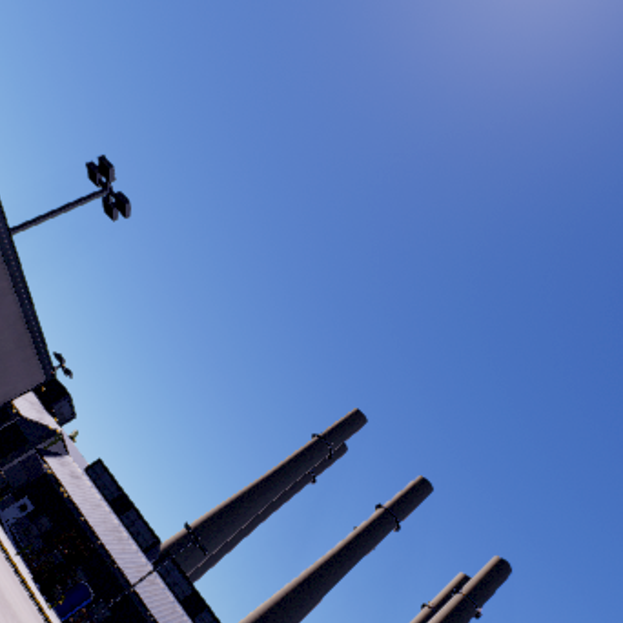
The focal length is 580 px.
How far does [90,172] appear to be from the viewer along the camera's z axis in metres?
20.6

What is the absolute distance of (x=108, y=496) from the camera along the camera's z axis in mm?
54578

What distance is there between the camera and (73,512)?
49.9 meters

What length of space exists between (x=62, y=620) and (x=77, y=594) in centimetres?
209

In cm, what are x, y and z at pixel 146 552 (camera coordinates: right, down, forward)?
(-1600, 2328, 5210)

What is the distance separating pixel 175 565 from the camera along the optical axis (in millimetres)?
52057

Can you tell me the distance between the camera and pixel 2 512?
48472 mm

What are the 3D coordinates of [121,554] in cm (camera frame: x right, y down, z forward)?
(-1601, 2036, 4498)

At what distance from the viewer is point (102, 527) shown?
46.1m

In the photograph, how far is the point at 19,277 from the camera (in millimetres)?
8996

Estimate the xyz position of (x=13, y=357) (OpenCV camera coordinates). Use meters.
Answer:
(-5.49, 0.87, 10.02)

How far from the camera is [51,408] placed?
162 ft

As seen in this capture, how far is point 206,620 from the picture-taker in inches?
1968

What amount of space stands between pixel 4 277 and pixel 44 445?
4487cm
